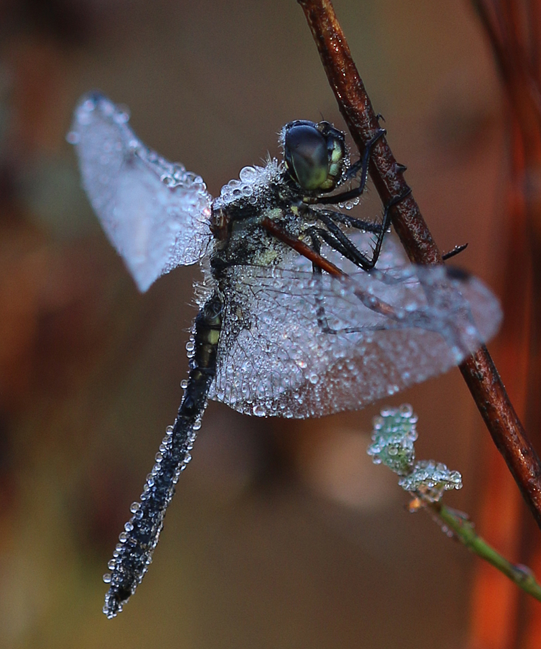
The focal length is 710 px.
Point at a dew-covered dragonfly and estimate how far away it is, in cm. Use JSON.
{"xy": [270, 291], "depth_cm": 4.4}
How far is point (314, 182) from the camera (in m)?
0.043
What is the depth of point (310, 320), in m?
0.043
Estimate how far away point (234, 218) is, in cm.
4.5
